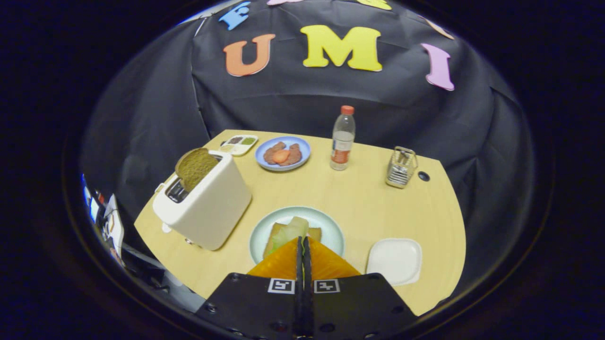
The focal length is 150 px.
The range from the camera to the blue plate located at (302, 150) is 58.1 centimeters.
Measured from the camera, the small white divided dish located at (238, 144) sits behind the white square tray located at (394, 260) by 37.7 centimeters.
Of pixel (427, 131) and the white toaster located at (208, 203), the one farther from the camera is pixel (427, 131).
